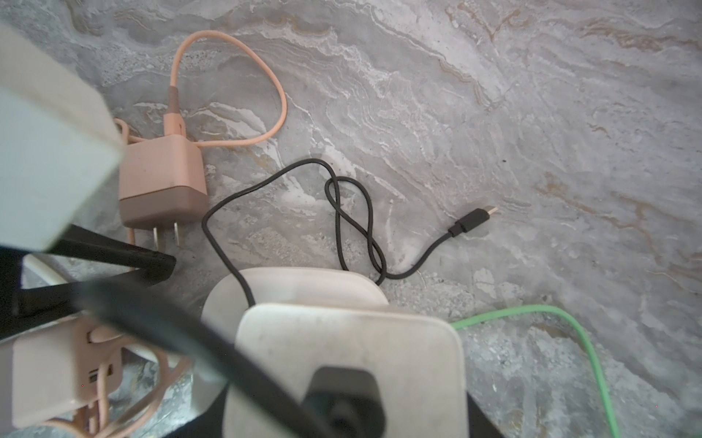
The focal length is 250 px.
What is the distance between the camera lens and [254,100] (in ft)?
0.57

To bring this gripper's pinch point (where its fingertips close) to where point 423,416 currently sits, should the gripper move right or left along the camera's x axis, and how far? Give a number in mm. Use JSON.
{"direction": "right", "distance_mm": 23}

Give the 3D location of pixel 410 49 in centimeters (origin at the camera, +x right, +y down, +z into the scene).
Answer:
(5.4, -11.0, 17.4)

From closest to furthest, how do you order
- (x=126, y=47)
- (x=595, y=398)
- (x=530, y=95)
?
(x=595, y=398) < (x=530, y=95) < (x=126, y=47)

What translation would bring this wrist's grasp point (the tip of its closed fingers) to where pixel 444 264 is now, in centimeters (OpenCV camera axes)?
(6.8, -2.2, 5.5)

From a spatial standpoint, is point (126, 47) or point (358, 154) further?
point (126, 47)

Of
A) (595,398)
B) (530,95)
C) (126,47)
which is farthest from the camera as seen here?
(126,47)

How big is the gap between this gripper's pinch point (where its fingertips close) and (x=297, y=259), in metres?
0.07

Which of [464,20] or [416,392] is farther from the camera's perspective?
[464,20]

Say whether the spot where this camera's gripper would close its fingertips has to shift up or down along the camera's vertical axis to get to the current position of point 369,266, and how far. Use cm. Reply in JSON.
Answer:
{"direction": "up", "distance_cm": 2.0}

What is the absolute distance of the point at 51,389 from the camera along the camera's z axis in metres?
0.12

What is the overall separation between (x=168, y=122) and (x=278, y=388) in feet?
0.52

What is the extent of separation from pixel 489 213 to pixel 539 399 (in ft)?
0.33

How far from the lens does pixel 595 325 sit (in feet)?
0.46

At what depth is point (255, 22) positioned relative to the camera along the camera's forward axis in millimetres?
184

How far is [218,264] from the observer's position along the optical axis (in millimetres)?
157

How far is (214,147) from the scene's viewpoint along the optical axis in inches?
6.69

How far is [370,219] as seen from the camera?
15.5 centimetres

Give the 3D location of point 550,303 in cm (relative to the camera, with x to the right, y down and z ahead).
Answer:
(12.6, 4.9, 14.3)

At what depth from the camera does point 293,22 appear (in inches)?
7.17

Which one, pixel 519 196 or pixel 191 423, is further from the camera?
pixel 519 196

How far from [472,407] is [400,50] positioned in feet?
0.63

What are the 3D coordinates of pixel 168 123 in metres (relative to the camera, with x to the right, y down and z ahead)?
(-0.103, -0.053, 0.153)

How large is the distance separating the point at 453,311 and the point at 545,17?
0.659 ft

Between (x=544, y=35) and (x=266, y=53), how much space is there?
19.6 cm

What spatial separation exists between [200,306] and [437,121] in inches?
7.48

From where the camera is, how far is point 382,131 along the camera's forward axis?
0.17 meters
